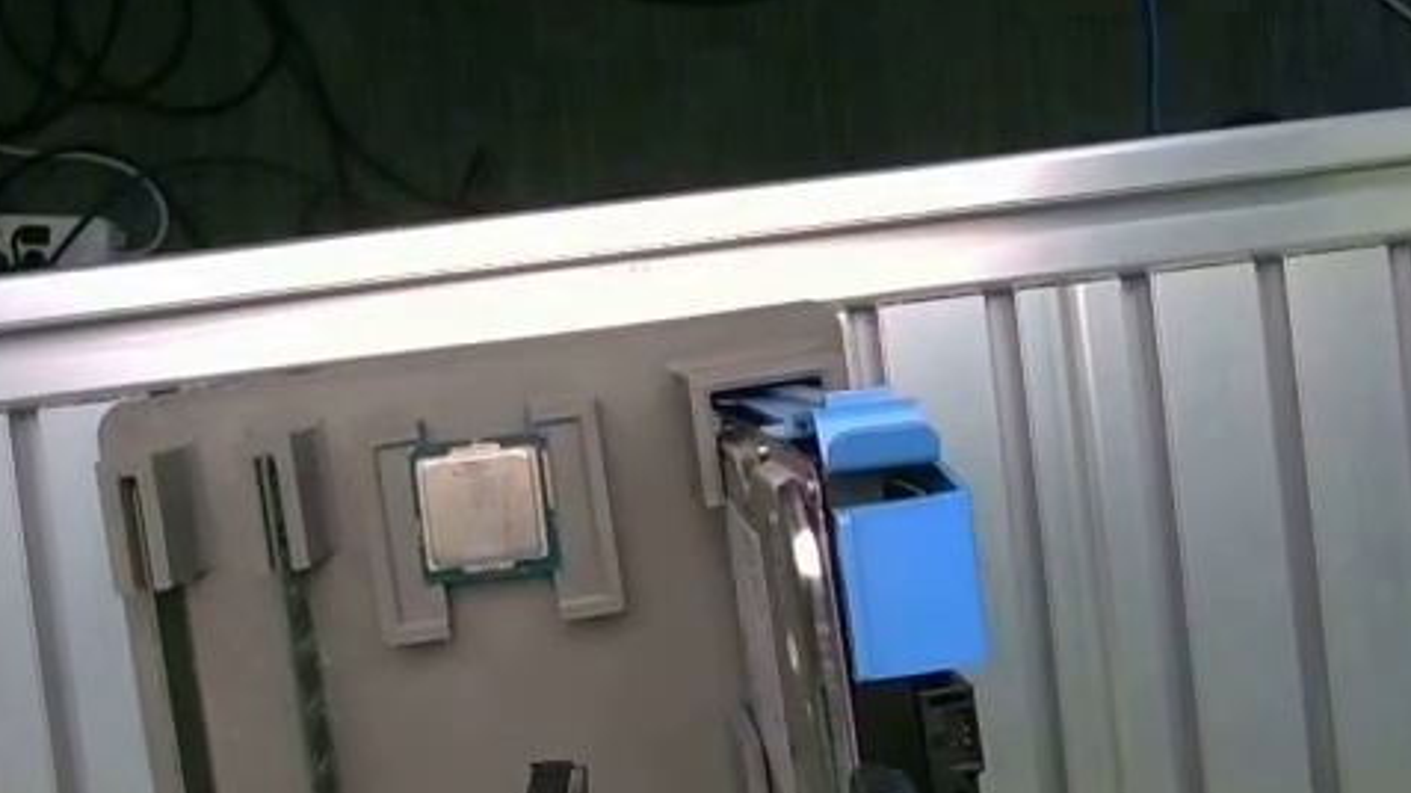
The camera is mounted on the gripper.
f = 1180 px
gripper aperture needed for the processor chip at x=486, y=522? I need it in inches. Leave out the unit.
1.4
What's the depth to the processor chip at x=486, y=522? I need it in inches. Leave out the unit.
12.3
